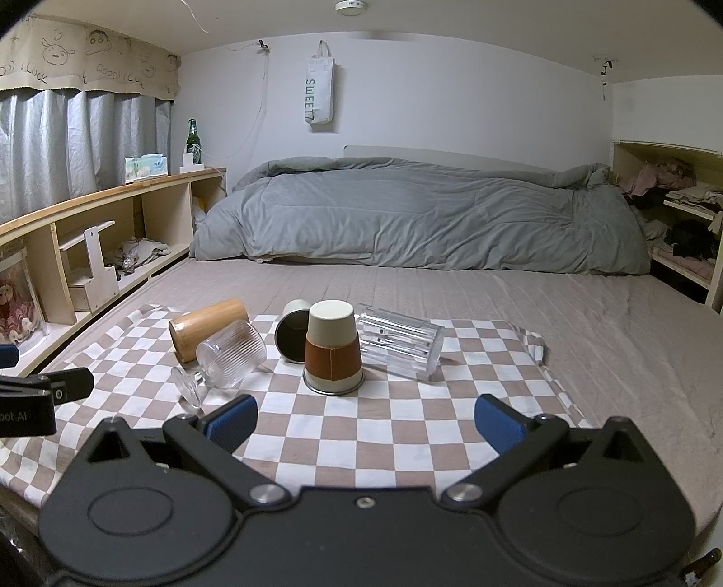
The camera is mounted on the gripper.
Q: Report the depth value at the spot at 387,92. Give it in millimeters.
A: ~1257 millimeters.
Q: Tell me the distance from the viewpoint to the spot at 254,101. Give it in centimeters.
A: ~125.8 centimeters.
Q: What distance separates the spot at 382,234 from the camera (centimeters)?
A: ~113.0 centimeters.
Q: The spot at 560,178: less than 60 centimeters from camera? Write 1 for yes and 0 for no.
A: 0
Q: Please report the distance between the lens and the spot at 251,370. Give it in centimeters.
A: ~43.6 centimeters.
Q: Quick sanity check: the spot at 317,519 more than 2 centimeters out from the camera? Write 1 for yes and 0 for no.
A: 1
